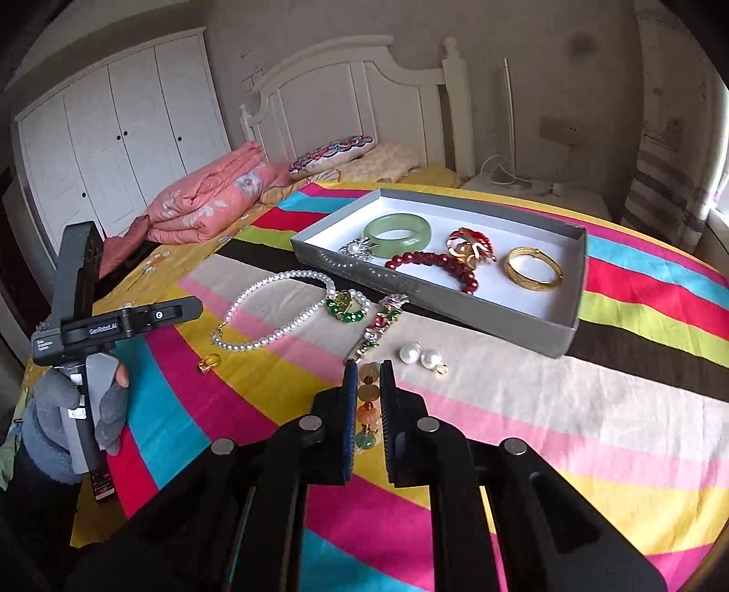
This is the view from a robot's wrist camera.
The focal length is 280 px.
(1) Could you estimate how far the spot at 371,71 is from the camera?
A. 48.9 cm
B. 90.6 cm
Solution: B. 90.6 cm
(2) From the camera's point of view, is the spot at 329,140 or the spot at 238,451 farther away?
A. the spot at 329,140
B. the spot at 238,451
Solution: A. the spot at 329,140
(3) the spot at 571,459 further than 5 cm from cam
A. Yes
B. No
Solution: A. Yes
